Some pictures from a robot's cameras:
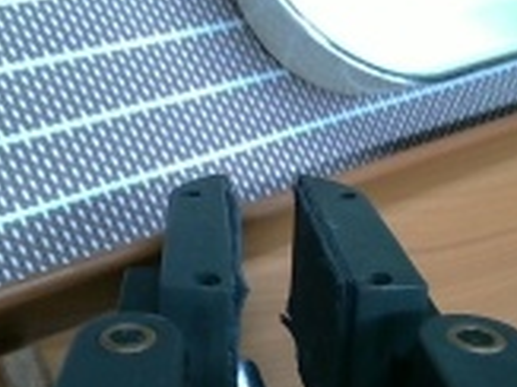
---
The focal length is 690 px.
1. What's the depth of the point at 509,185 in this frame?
Approximately 0.158 meters
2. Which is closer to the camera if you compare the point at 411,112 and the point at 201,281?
The point at 201,281
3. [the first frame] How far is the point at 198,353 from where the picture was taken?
Approximately 0.075 meters
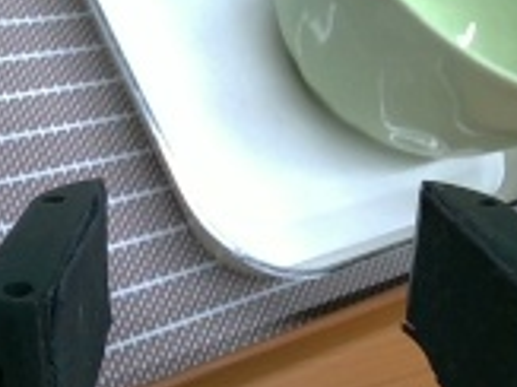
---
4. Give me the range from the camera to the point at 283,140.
Approximately 0.220 meters
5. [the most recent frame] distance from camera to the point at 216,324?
Approximately 0.182 meters
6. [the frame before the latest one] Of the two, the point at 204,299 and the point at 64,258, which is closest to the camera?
The point at 204,299
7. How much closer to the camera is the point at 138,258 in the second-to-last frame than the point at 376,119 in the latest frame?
0.113 meters
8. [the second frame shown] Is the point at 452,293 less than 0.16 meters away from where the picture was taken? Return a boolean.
True
